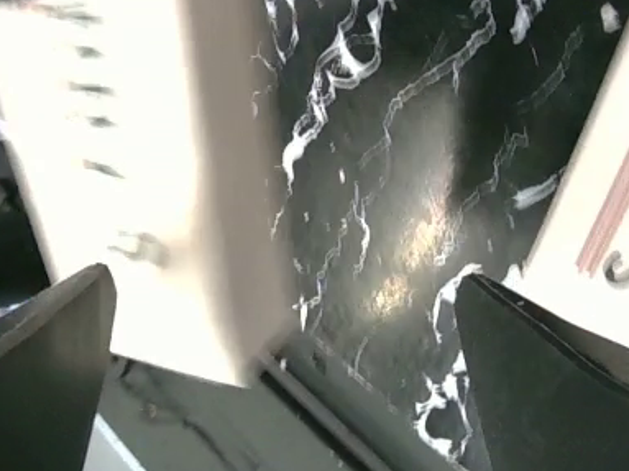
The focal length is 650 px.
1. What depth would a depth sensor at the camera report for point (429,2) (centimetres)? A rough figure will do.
28
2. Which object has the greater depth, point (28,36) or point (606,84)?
point (606,84)
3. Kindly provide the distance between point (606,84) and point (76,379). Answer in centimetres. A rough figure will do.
19
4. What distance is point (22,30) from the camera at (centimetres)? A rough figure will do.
14
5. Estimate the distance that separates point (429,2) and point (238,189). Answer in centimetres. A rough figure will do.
17
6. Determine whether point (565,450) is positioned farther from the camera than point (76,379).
no
